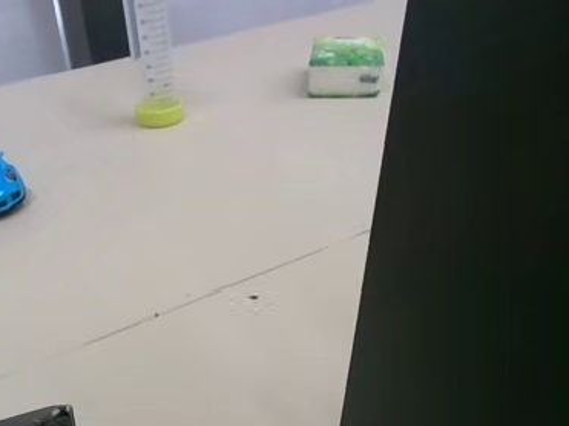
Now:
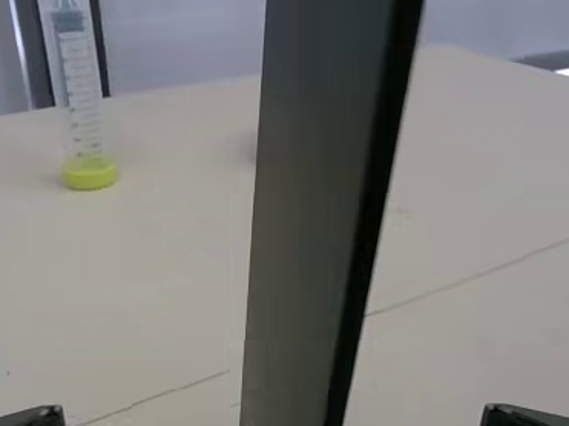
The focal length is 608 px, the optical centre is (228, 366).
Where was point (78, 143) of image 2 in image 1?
[153, 84]
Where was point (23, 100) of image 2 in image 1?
[66, 61]
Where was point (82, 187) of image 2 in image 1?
[156, 125]
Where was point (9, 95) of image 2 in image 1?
[53, 57]
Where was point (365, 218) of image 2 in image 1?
on the gripper
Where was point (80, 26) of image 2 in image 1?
out of view
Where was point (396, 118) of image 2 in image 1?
on the gripper
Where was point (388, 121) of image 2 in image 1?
on the gripper
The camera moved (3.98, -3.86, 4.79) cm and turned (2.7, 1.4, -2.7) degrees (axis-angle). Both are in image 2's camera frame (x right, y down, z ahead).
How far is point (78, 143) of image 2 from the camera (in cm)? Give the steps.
In image 1: (153, 84)
Lens distortion: small
With the camera's turn undone = (153, 84) rotated by (-2.7, -1.4, 2.7) degrees = (152, 114)
Disparity in x = 152 − 78 = 74 px
Pixels from centre = 152 − 228 = -76 px
Depth = (focal length × move right − pixels from centre × move ahead) / disparity = (608 × 3.98 − (-76) × 4.79) / 74 = (2419.84 − (-364.04)) / 74 = 2783.88 / 74 = 37.6 cm
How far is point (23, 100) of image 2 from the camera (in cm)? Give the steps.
In image 1: (66, 61)
Lens distortion: small
With the camera's turn undone = (66, 61) rotated by (-2.7, -1.4, 2.7) degrees = (68, 87)
Disparity in x = 68 − 23 = 45 px
Pixels from centre = 68 − 228 = -160 px
Depth = (focal length × move right − pixels from centre × move ahead) / disparity = (608 × 3.98 − (-160) × 4.79) / 45 = (2419.84 − (-766.4)) / 45 = 3186.24 / 45 = 70.8 cm
